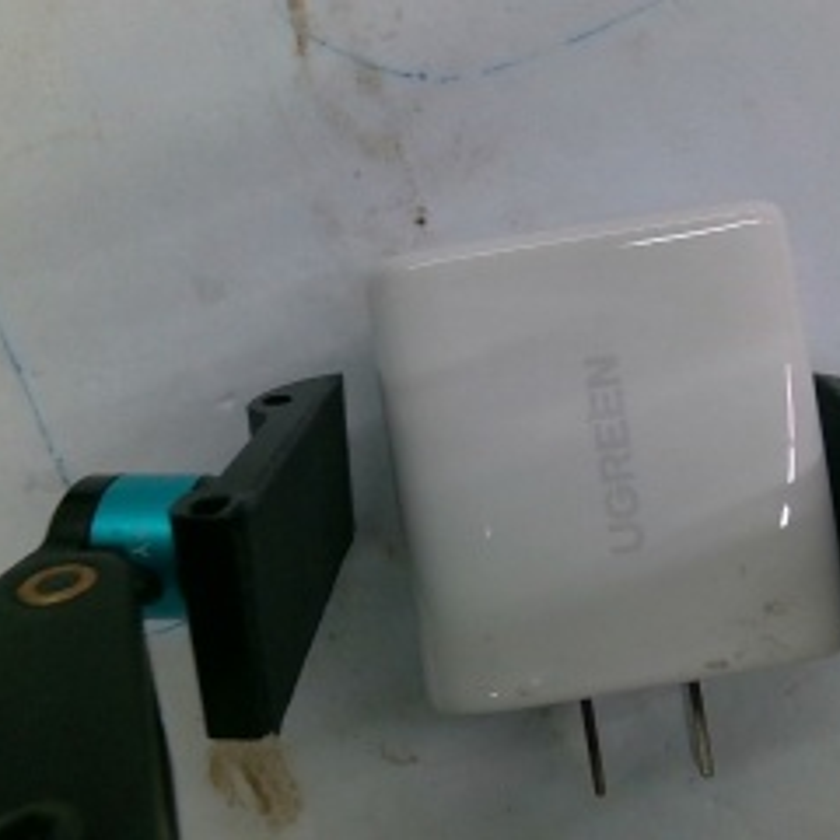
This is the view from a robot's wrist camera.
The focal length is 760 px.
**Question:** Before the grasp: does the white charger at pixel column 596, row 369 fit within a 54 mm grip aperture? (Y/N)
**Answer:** Y.

